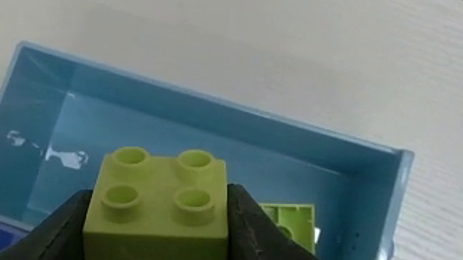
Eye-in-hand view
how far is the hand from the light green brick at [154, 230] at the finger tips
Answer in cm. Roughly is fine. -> About 3 cm
